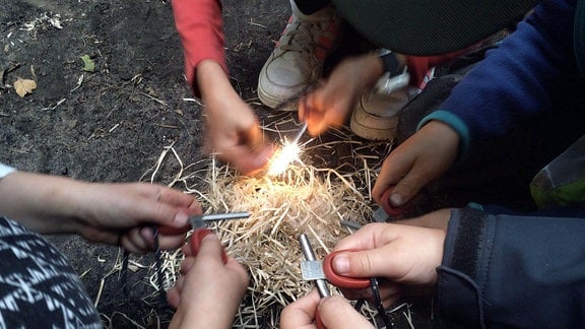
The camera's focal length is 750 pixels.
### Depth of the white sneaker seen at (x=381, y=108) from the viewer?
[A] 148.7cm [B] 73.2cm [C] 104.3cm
C

